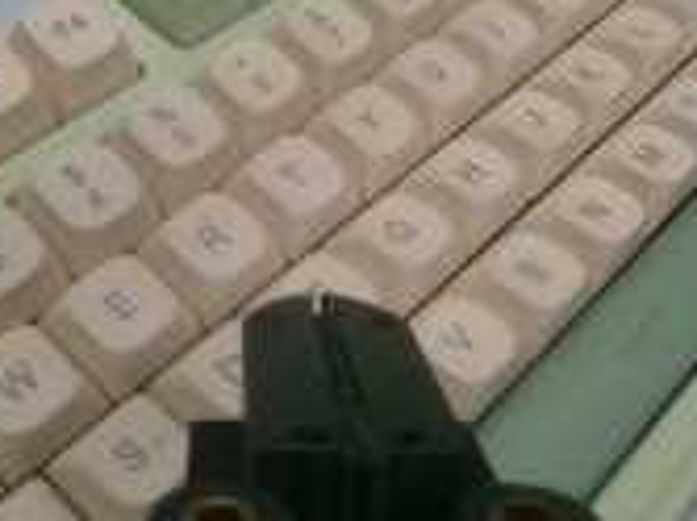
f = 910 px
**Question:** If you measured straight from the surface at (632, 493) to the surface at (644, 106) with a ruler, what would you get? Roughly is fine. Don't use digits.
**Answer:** eight centimetres

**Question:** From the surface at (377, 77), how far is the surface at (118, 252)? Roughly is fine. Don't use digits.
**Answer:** six centimetres

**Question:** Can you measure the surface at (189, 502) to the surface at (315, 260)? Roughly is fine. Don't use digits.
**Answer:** seven centimetres

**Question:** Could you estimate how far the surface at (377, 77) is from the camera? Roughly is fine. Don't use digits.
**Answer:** seventeen centimetres

